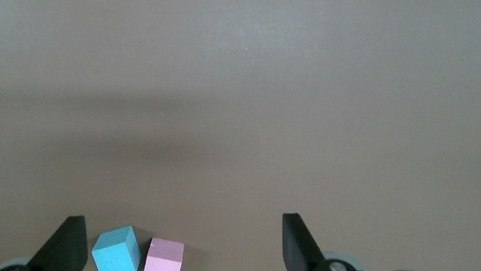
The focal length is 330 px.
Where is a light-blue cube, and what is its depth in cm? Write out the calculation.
Pixel: (115, 251)
Edge pixels: (94, 260), (138, 248)
Size in the image = √((138 - 94)² + (260 - 248)²) = 46 px
Physical size ≈ 7.4 cm
Depth = focal length × physical size / size in the image = 330 × 7.4 / 46 = 53.1 cm
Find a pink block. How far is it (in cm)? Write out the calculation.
Pixel: (164, 261)
Edge pixels: (146, 262), (180, 270)
Size in the image = √((180 - 146)² + (270 - 262)²) = 35 px
Physical size ≈ 5.8 cm
Depth = focal length × physical size / size in the image = 330 × 5.8 / 35 = 54.7 cm
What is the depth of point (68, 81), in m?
0.570
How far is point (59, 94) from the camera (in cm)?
57.2
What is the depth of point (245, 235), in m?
0.606
